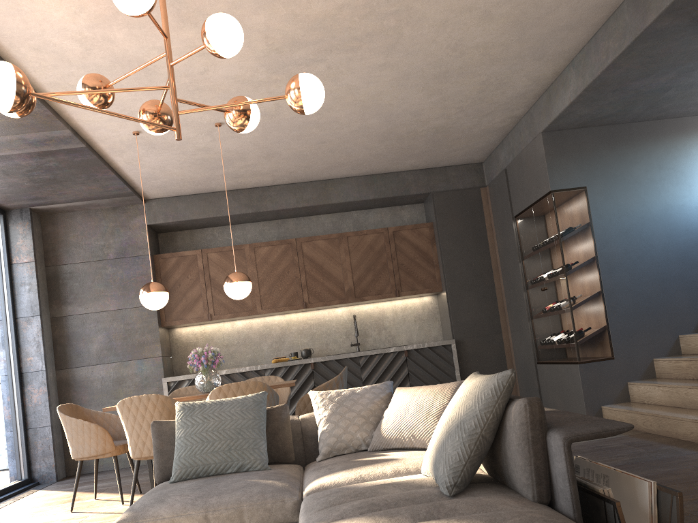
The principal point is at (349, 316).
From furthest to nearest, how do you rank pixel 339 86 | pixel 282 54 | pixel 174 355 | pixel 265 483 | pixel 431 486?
pixel 174 355 > pixel 339 86 > pixel 282 54 > pixel 265 483 > pixel 431 486

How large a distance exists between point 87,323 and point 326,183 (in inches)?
126

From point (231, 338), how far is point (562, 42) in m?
4.85

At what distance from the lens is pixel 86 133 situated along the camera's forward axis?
198 inches

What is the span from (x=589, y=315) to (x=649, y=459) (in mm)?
1930

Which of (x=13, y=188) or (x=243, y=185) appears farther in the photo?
(x=243, y=185)

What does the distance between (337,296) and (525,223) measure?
7.62 ft

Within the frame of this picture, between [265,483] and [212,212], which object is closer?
[265,483]

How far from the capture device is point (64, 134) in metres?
4.90

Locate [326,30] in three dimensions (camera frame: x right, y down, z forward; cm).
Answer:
(-15, -189, 397)

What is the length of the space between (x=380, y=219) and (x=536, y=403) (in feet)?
19.4

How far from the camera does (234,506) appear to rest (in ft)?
8.73

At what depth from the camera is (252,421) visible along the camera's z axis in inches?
129

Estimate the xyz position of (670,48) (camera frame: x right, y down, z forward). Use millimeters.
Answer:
(2256, -1887, 4225)

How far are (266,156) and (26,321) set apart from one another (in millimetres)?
3173

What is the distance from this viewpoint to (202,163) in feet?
20.1

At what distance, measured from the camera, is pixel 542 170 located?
573 cm

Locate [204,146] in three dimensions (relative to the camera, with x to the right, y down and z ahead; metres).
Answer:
(-1.36, -1.61, 5.67)

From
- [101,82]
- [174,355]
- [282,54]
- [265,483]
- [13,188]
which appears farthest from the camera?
[174,355]

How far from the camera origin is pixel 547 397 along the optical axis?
6303mm

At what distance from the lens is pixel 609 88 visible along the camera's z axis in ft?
15.8

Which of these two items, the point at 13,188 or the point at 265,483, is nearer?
the point at 265,483

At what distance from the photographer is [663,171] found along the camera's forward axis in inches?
224
